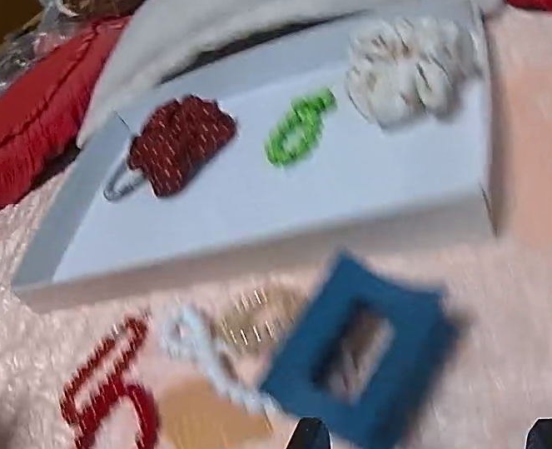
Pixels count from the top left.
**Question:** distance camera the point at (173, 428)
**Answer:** Maybe 226 mm.

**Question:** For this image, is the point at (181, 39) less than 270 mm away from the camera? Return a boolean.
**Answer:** false

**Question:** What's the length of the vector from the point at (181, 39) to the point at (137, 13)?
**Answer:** approx 123 mm

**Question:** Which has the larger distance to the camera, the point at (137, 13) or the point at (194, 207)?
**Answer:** The point at (137, 13) is the more distant one.

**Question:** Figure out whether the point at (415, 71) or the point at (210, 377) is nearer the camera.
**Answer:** the point at (210, 377)

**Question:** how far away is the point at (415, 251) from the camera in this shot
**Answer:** It's roughly 222 mm from the lens.

